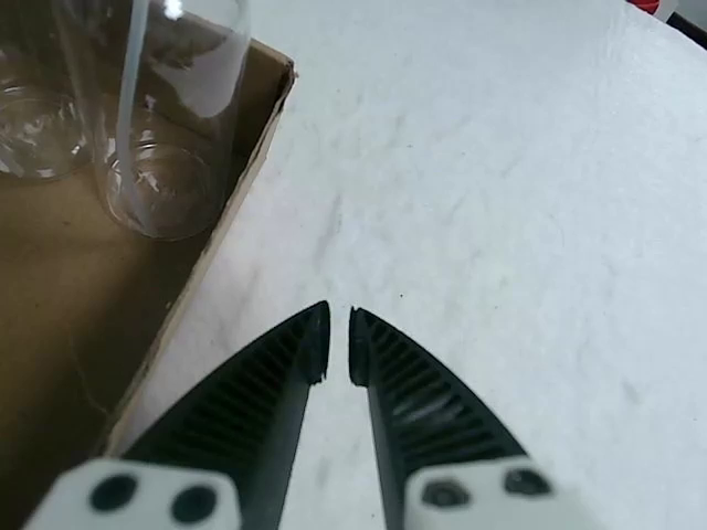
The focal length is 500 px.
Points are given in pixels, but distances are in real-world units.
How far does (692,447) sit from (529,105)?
196 millimetres

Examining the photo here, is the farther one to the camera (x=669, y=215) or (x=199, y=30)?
(x=669, y=215)

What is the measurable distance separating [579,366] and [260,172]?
16.2 centimetres

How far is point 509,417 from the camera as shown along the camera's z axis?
7.80 inches

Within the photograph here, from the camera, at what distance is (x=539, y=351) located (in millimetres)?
217

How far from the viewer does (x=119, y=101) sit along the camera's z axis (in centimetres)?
12.0

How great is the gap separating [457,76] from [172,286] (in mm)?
197

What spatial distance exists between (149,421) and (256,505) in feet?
0.300

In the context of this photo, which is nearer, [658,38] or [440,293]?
[440,293]

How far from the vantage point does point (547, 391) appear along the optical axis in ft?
0.687

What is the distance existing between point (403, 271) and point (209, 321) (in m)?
0.082

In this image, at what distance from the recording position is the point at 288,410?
102 mm

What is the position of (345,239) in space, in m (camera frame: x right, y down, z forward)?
(-0.009, -0.011, 0.209)

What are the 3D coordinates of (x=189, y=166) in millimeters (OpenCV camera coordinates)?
(-65, -37, 183)

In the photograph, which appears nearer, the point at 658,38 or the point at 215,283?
the point at 215,283

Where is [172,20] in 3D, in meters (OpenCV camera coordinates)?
(-0.040, -0.050, 0.103)

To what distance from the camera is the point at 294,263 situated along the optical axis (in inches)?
7.70

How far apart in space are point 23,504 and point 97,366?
0.041m

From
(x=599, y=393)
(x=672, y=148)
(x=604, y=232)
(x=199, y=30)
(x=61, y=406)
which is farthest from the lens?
(x=672, y=148)

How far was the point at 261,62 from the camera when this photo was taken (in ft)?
0.498

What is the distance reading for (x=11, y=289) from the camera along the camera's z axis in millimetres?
155

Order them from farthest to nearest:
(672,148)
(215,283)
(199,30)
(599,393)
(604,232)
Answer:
(672,148) → (604,232) → (599,393) → (215,283) → (199,30)

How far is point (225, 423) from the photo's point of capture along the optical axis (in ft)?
0.302
